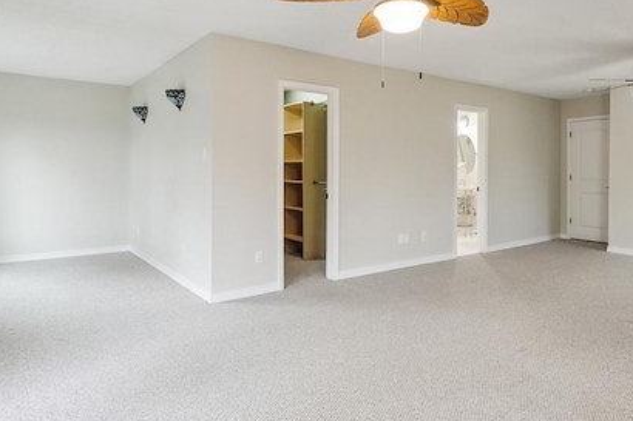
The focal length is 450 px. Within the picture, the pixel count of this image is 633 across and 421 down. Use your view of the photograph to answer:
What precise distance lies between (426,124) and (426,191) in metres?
0.86

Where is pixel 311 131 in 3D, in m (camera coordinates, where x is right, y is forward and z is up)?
(-0.05, 5.91, 1.05)

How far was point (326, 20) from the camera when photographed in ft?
11.6

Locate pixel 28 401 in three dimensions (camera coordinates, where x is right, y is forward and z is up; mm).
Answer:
(-1463, 2616, -971)

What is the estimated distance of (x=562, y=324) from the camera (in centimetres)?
343

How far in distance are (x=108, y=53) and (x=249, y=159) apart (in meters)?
2.00

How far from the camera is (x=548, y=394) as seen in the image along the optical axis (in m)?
2.43

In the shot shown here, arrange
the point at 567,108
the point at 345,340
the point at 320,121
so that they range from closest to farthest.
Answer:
the point at 345,340
the point at 320,121
the point at 567,108

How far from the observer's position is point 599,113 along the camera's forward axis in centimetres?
671

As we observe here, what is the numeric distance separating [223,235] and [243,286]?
1.73 feet

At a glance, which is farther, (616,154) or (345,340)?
(616,154)

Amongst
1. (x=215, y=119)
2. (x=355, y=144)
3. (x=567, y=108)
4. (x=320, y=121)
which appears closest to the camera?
(x=215, y=119)

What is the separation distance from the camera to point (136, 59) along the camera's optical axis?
509 centimetres

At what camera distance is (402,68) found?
17.2ft

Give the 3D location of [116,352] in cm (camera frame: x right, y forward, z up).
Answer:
(-128, 322, -91)

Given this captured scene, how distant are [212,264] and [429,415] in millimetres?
2463

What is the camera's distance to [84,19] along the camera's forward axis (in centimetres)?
375

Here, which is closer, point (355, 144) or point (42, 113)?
point (355, 144)

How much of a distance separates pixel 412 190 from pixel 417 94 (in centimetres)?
119

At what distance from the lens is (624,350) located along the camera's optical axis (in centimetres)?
292

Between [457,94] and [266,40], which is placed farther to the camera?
[457,94]

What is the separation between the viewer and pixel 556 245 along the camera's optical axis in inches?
265

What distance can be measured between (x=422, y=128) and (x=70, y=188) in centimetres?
479
